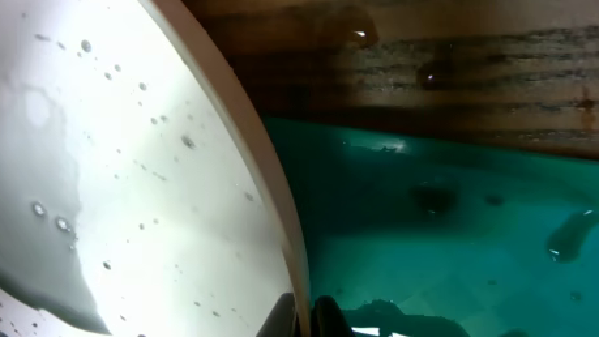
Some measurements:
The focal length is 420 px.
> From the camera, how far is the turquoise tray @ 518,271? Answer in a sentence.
The turquoise tray @ 518,271 lies at roughly 10.4 centimetres from the camera.
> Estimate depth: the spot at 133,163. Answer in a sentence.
Seen from the camera, the spot at 133,163 lies at a depth of 11.1 centimetres.
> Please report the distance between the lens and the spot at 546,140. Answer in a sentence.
From where the picture was taken, the spot at 546,140 is about 9.6 centimetres away.
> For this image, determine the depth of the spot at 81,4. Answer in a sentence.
The depth of the spot at 81,4 is 9.7 centimetres.
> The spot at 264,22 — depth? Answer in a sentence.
From the viewpoint of this photo, the spot at 264,22 is 10.9 centimetres away.
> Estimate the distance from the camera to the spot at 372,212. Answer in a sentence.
From the viewpoint of this photo, the spot at 372,212 is 11.2 centimetres away.
